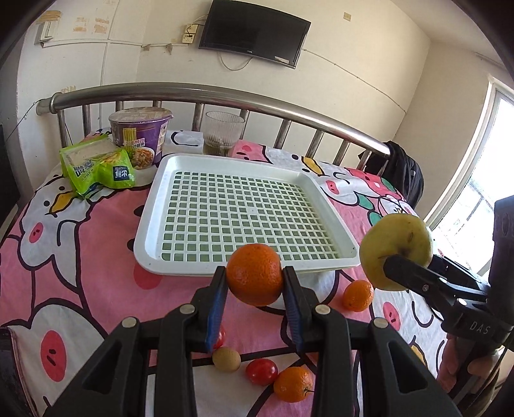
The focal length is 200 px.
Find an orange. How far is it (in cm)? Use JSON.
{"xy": [253, 273], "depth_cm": 9.9}
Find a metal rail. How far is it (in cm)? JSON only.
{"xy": [224, 97], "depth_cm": 49.6}
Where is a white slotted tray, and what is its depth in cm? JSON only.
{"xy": [148, 231], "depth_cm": 20.4}
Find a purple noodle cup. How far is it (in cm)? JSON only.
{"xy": [141, 135], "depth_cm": 28.6}
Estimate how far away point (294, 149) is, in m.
1.760
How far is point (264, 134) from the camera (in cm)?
162.6
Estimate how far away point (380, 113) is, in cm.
152.3
